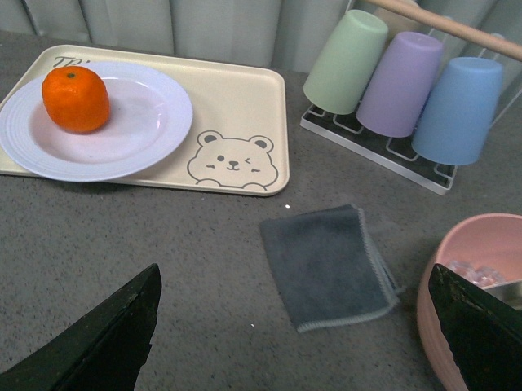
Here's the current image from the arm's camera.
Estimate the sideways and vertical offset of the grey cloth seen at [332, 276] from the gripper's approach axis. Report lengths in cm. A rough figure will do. Go 6 cm to the right and 17 cm down.
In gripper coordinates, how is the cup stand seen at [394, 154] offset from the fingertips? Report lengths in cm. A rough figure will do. Using the gripper's own axes, the move from the fingertips to the cup stand seen at [394, 154] is 18 cm to the right, 11 cm down and 36 cm forward.
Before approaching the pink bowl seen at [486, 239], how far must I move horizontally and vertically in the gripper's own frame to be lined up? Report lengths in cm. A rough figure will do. The alignment correction needed for the pink bowl seen at [486, 239] in the gripper's frame is 21 cm to the right and 12 cm down.
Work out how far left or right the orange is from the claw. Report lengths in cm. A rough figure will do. About 22 cm to the left, I think.
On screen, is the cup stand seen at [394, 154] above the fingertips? Yes.
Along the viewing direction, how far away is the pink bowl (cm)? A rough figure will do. Maybe 32 cm.
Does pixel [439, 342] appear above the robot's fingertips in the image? No.
